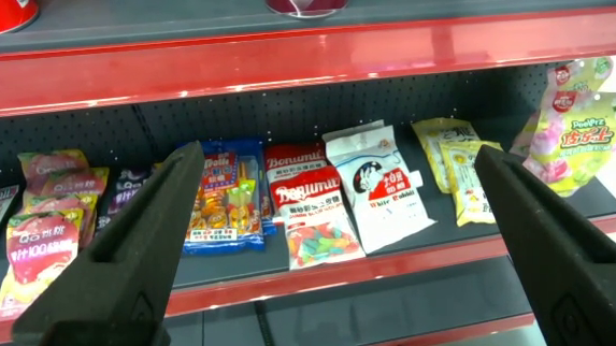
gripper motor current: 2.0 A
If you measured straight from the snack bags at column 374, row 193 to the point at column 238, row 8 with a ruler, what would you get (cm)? 42.2 centimetres.
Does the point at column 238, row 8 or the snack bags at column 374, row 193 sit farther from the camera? The snack bags at column 374, row 193.
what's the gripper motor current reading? 2.0 A
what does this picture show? it shows colorful snack or candy bags laid out on a dark store-style shelf with red edges, seen between two dark gripper fingers.
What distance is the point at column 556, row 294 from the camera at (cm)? 8.9 centimetres.
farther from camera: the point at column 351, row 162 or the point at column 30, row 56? The point at column 351, row 162.
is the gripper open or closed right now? it's open.
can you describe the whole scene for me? a dark shelf with red front edges holds a row of colorful bags, including red, white, blue and yellow ones, in front of a perforated back panel. another bright bag with pink and green on it is at the right, and parts of two red items sit on the shelf above. two dark gripper fingers reach in from the left and right.
